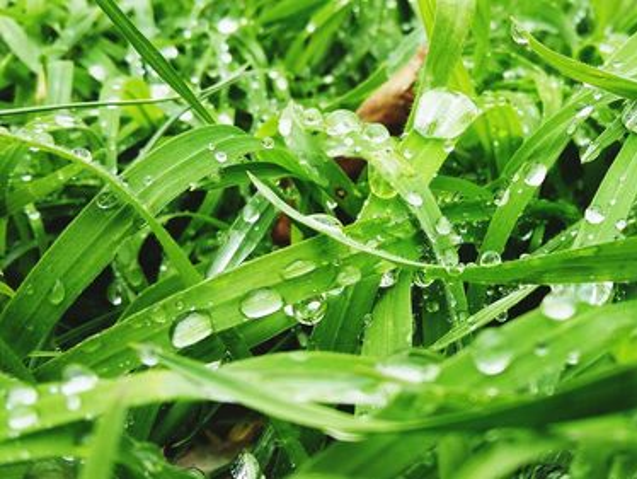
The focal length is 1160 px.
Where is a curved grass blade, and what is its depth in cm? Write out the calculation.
Pixel: (229, 299)
Endpoints: (38, 374), (409, 230)
Span in pixels = √((409 − 38)² + (374 − 230)²) = 398 px
Physical span ≈ 3.4 cm
Depth = focal length × physical span / span in pixels = 1160 × 3.4 / 398 = 9.9 cm
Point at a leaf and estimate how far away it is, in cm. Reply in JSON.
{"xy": [612, 79], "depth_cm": 10.7}
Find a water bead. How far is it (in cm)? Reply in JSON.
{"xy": [443, 115], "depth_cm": 11.1}
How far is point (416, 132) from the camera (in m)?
0.109
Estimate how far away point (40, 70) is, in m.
0.143
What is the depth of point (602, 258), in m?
0.094
